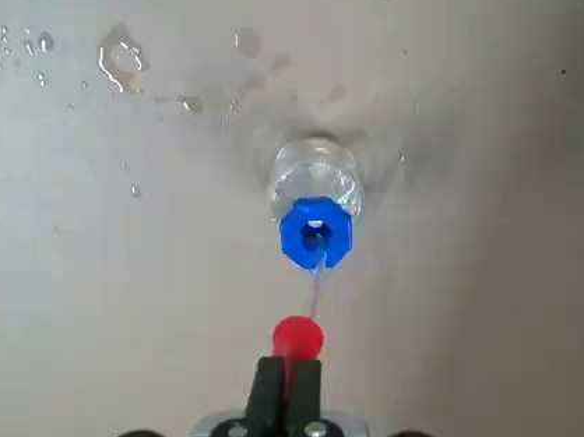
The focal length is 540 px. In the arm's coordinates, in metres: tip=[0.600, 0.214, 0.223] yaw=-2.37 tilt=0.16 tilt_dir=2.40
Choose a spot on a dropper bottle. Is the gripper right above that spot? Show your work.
Dropper bottle: at (313, 200)
Spot straight below the gripper: (302, 245)
Offset right in the picture: about 0.006 m
Offset up in the picture: about 0.022 m
Picture right, in the arm's axes = (cos(yaw), sin(yaw)) = (cos(-2.37), sin(-2.37)) = (-0.717, -0.697)
Picture up, in the arm's axes = (-sin(yaw), cos(yaw)) = (0.697, -0.717)
Move = offset right * picture right + offset up * picture up = 0.006 * (-0.717, -0.697) + 0.022 * (0.697, -0.717) = (0.011, -0.020) m
Goal = tip + move = (0.600, 0.214) + (0.011, -0.020) = (0.611, 0.194) m
Length of the move = sqrt(0.011^2 + (-0.020)^2) = 0.023 m
Lined up (within 0.02 m)? 0.023 >= 0.02, so no
